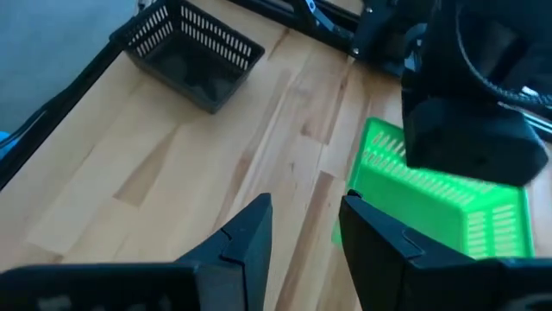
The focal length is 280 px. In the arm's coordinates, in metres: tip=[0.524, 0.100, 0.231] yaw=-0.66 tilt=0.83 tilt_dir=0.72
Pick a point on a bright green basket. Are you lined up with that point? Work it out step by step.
Bright green basket: pixel (467, 212)
Going straight down, the gripper lands at: (248, 262)
Offset right in the image ≈ 0.279 m
Offset up in the image ≈ 0.063 m
Image right, in the arm's axes = (cos(yaw), sin(yaw)) = (cos(-0.66), sin(-0.66)) = (0.790, -0.613)
Image up, in the arm's axes = (-sin(yaw), cos(yaw)) = (0.613, 0.790)
Move = offset right × image right + offset up × image up = 0.279 × (0.790, -0.613) + 0.063 × (0.613, 0.790) = (0.259, -0.121) m
New position = tip + move = (0.524, 0.100) + (0.259, -0.121) = (0.783, -0.021) m
Distance to move = √(0.259² + (-0.121)²) = 0.286 m
Lined up (within 0.02 m)? 0.286 ≥ 0.02, so no
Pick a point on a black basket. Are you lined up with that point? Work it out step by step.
Black basket: pixel (178, 43)
Going straight down, the gripper lands at: (248, 262)
Offset right in the image ≈ -0.119 m
Offset up in the image ≈ 0.291 m
Image right, in the arm's axes = (cos(yaw), sin(yaw)) = (cos(-0.66), sin(-0.66)) = (0.790, -0.613)
Image up, in the arm's axes = (-sin(yaw), cos(yaw)) = (0.613, 0.790)
Move = offset right × image right + offset up × image up = -0.119 × (0.790, -0.613) + 0.291 × (0.613, 0.790) = (0.084, 0.303) m
New position = tip + move = (0.524, 0.100) + (0.084, 0.303) = (0.608, 0.403) m
Distance to move = √(0.084² + 0.303²) = 0.314 m
Lined up (within 0.02 m)? 0.314 ≥ 0.02, so no
